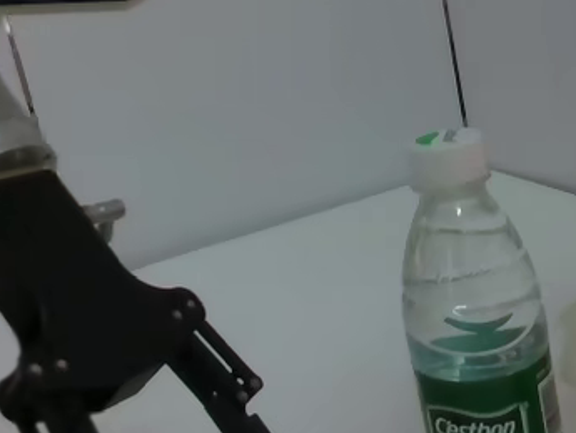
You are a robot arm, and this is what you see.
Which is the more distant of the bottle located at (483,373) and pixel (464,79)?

The farther one is pixel (464,79).

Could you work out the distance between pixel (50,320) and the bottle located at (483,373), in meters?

Around 0.17 m.

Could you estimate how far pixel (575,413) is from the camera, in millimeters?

535 mm or so.

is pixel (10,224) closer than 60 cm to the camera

Yes

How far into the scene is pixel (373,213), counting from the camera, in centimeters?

It's roughly 95 cm from the lens.

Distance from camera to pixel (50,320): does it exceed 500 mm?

No

